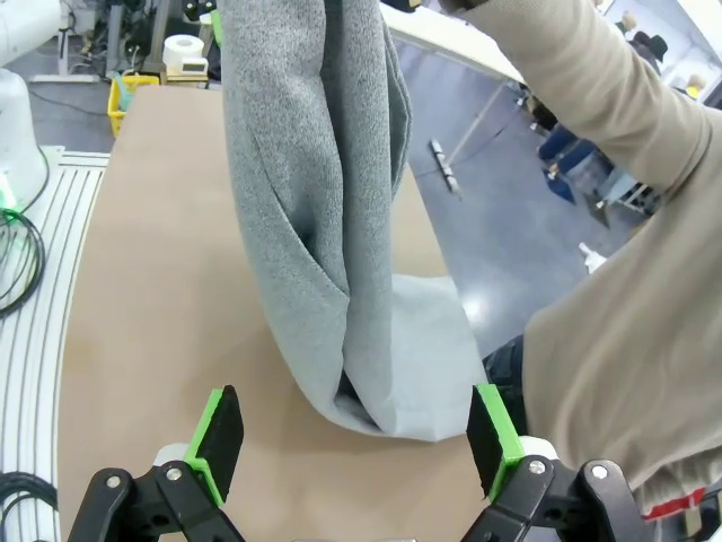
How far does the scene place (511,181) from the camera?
2.785 m

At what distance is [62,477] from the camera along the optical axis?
32.4 cm

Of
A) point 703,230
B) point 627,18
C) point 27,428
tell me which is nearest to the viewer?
point 703,230

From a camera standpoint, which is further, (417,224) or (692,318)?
(417,224)

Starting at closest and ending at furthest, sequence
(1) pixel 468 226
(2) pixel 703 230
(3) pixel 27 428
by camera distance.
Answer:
(2) pixel 703 230, (3) pixel 27 428, (1) pixel 468 226

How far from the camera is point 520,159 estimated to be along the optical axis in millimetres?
3074

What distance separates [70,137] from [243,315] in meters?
1.845

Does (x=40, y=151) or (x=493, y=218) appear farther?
(x=493, y=218)

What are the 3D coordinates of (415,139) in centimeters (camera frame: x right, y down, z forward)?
(36.3, -97.6, 258.6)

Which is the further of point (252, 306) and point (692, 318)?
point (252, 306)

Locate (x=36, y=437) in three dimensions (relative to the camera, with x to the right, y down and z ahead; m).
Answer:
(-0.469, 0.217, 0.432)

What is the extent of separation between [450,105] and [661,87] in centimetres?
315.7

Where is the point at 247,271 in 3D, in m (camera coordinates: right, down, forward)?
(-0.158, -0.022, 0.561)

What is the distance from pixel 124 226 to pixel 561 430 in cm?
70.1

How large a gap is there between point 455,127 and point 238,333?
9.477ft

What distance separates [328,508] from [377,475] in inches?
3.00

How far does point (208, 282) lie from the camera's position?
526mm

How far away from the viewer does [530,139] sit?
343.7cm

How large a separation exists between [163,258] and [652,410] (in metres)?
0.678

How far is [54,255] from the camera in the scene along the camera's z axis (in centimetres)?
58.3

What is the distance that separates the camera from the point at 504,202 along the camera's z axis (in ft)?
8.473

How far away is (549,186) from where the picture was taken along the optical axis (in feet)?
9.977

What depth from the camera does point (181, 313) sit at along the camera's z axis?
48.9 centimetres
